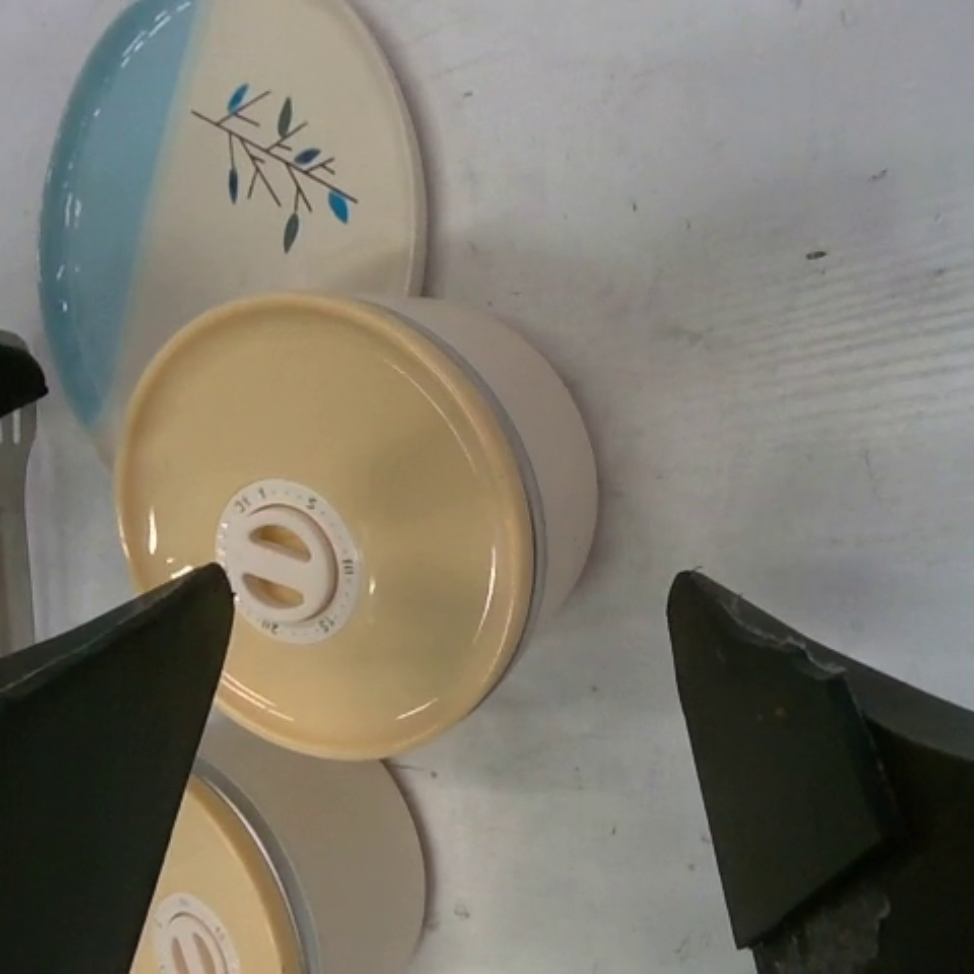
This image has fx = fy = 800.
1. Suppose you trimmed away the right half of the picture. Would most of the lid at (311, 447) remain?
yes
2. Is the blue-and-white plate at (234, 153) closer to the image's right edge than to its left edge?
no
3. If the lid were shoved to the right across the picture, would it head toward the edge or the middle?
the middle
